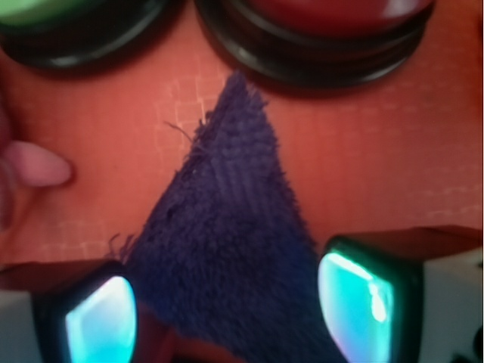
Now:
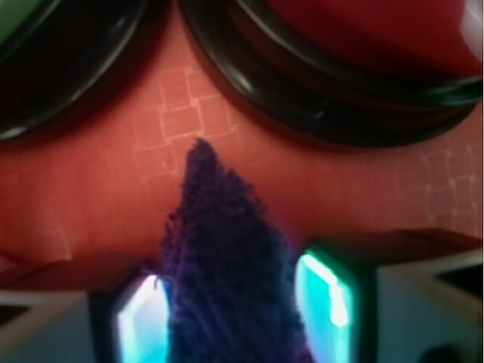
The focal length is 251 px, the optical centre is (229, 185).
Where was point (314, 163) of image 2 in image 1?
[274, 105]
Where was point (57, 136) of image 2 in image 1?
[100, 72]
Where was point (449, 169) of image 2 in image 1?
[377, 119]
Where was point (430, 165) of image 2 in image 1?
[361, 115]
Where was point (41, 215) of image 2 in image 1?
[81, 125]
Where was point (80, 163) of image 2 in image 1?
[114, 91]
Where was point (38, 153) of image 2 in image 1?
[85, 83]
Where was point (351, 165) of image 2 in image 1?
[300, 109]
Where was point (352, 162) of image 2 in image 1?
[301, 107]
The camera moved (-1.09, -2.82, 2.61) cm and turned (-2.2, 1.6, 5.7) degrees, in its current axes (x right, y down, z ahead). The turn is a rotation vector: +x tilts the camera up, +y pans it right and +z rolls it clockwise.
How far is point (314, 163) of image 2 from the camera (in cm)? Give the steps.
Same point in image 1: (274, 105)
Lens distortion: small
Corrected for the turn = (274, 105) rotated by (2.2, -1.6, -5.7) degrees = (259, 91)
Shift in y = 91 - 163 = -72 px
Pixels from centre = 91 - 185 = -94 px
Depth = (focal length * move down - pixels from centre * move ahead) / shift = (251 * (-2.82) - (-94) * 2.61) / (-72) = (-707.82 - (-245.34)) / (-72) = -462.48 / (-72) = 6.4 cm
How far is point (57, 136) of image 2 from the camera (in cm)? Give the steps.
Same point in image 1: (100, 72)
Lens distortion: too large to triangulate
Depth ≈ 6.2 cm
